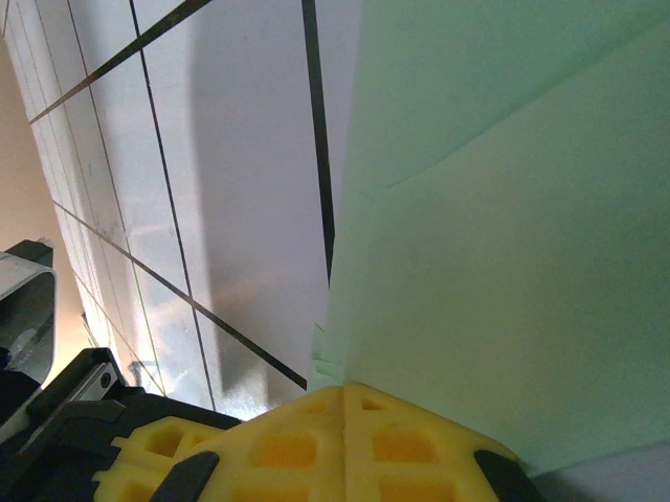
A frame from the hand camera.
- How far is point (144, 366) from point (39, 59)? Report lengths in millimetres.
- That's roughly 259 millimetres.
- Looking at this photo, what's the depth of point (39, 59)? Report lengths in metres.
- That's 0.328 metres.
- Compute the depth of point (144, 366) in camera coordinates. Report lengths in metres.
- Somewhere near 0.314 metres.
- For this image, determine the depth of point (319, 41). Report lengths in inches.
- I'd say 2.9 inches.
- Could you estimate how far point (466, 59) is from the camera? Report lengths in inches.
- Approximately 2.1 inches.
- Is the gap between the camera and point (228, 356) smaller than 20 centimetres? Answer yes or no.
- Yes
